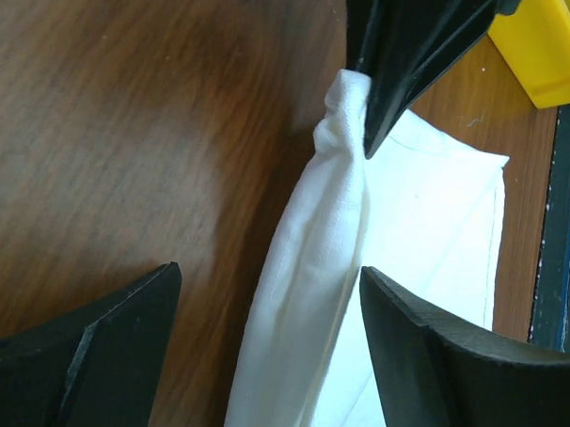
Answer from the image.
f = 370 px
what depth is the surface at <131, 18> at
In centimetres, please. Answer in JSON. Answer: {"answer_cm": 15.4}
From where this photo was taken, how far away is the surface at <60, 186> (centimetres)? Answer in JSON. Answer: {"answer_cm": 13.5}
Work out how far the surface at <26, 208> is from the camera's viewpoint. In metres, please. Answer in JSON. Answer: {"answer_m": 0.129}
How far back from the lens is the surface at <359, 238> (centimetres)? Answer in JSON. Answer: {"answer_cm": 14.9}
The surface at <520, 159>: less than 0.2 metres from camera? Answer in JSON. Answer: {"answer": false}
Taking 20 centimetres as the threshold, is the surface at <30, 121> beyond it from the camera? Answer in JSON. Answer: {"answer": false}
